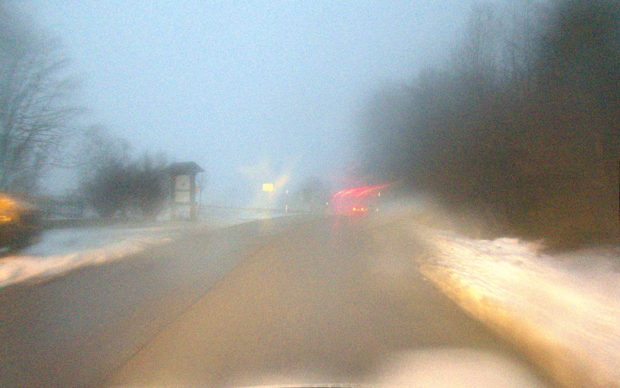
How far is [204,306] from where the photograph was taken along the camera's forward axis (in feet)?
22.7

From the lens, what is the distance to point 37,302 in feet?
22.8

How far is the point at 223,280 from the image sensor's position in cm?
896

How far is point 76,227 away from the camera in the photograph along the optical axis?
73.3 ft

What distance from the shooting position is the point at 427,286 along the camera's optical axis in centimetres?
888

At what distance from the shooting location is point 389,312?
6.76 meters

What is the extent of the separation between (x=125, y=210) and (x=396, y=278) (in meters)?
19.8

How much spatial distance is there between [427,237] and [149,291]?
35.8 ft

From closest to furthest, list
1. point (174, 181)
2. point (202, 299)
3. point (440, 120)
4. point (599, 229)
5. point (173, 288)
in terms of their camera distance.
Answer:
point (202, 299), point (173, 288), point (599, 229), point (440, 120), point (174, 181)

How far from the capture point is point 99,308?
6.76m

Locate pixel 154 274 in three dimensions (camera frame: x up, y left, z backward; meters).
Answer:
(-1.47, 2.96, -9.61)

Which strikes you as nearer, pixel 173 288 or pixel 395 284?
pixel 173 288

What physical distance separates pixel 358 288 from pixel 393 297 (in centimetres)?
80

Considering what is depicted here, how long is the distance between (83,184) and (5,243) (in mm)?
13024

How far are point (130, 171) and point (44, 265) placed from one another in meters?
14.2

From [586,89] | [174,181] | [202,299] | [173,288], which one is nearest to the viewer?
[202,299]

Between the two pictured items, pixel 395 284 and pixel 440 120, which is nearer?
pixel 395 284

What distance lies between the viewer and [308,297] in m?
7.58

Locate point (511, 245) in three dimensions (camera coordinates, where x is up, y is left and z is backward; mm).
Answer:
(-1298, -4862, -12895)

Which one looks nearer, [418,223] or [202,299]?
[202,299]

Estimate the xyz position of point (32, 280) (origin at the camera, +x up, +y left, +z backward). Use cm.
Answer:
(-144, 475, -875)

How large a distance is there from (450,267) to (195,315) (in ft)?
15.9

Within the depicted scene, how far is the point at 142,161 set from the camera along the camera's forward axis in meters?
25.5
